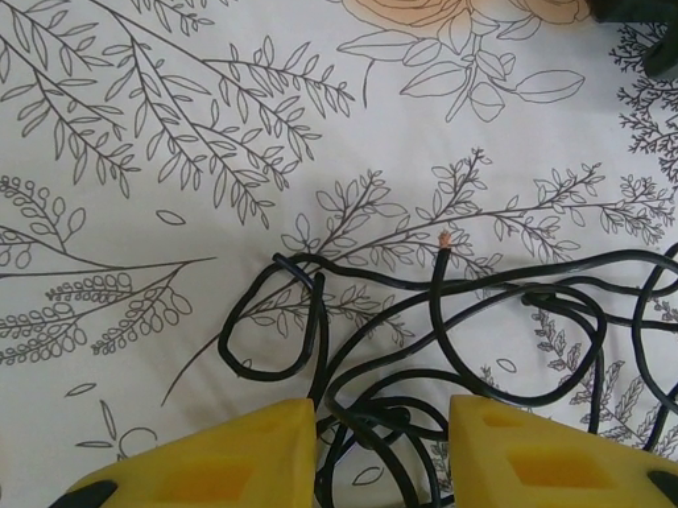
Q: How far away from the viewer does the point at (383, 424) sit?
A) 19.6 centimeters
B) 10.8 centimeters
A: B
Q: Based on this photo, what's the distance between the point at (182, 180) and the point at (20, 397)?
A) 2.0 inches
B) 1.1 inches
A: A
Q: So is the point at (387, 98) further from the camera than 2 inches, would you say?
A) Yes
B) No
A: A
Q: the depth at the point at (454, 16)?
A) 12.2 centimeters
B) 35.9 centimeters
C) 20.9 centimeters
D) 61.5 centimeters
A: A
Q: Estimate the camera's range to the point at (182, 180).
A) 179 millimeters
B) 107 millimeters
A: B
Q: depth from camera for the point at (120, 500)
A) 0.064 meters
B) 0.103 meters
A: A
